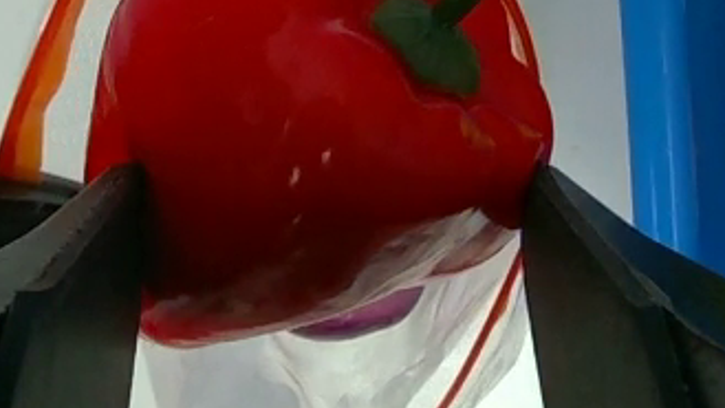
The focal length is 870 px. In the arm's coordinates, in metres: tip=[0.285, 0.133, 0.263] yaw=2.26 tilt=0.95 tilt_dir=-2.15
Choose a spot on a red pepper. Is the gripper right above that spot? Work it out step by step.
Red pepper: pixel (276, 100)
Where the gripper would land: (338, 188)
Offset right in the image ≈ 0.003 m
Offset up in the image ≈ 0.016 m
Image right, in the arm's axes = (cos(yaw), sin(yaw)) = (cos(2.26), sin(2.26)) = (-0.636, 0.772)
Image up, in the arm's axes = (-sin(yaw), cos(yaw)) = (-0.772, -0.636)
Move = offset right * image right + offset up * image up = 0.003 * (-0.636, 0.772) + 0.016 * (-0.772, -0.636) = (-0.014, -0.008) m
Target = tip + move = (0.285, 0.133) + (-0.014, -0.008) = (0.271, 0.125) m
Length of the move = sqrt((-0.014)^2 + (-0.008)^2) = 0.016 m
Lined up (within 0.02 m)? 0.016 < 0.02, so yes
